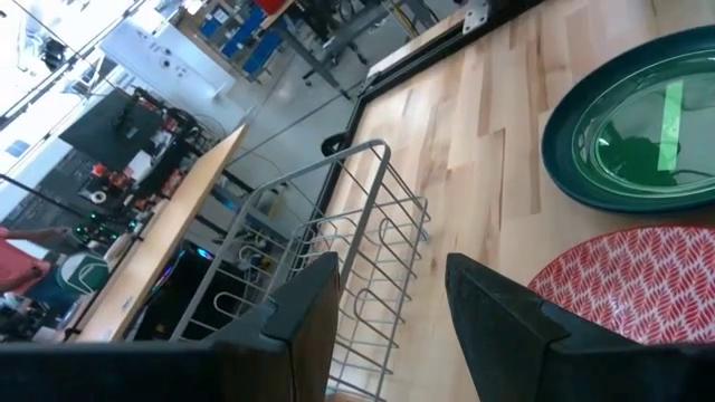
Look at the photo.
how much do we shift the wrist sideways to center the fingers on the red plate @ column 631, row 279
Options: right 20.3 cm | left 20.3 cm
right 20.3 cm
how far in front of the tool tip is the red plate, along the approach
Options: 26.6 cm | 8.4 cm | 14.9 cm
14.9 cm
The distance from the gripper fingertips to the rack @ column 373, row 271 is what?
Options: 23.9 cm | 40.6 cm | 14.1 cm
40.6 cm
As the gripper's camera sees it, which way, up or down, to aim at the red plate?
Options: down | up
down
